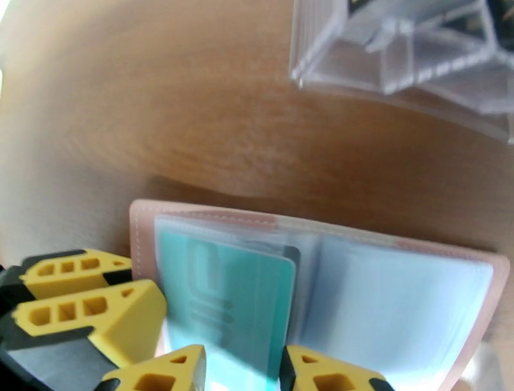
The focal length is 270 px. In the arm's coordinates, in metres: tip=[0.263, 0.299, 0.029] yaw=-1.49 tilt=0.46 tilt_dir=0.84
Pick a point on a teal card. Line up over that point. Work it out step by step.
Teal card: at (225, 290)
Going straight down, the gripper lands at: (258, 348)
Gap right in the picture ≈ -0.013 m
Gap up in the picture ≈ 0.022 m
Picture right, in the arm's axes = (cos(yaw), sin(yaw)) = (cos(-1.49), sin(-1.49)) = (0.081, -0.997)
Picture up, in the arm's axes = (-sin(yaw), cos(yaw)) = (0.997, 0.081)
Move = gap right * picture right + gap up * picture up = -0.013 * (0.081, -0.997) + 0.022 * (0.997, 0.081) = (0.021, 0.015) m
Target = tip + move = (0.263, 0.299) + (0.021, 0.015) = (0.284, 0.314) m
Length of the move = sqrt(0.021^2 + 0.015^2) = 0.026 m
Already lined up (within 0.02 m)? 0.026 >= 0.02, so no
